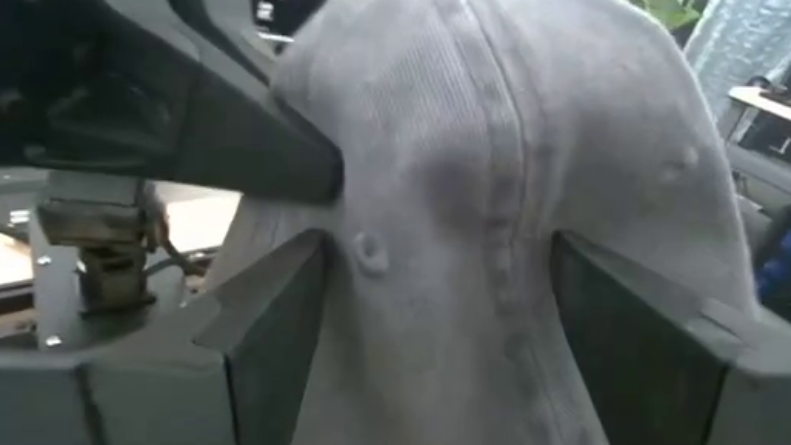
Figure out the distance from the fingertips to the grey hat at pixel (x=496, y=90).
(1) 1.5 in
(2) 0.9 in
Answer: (1)
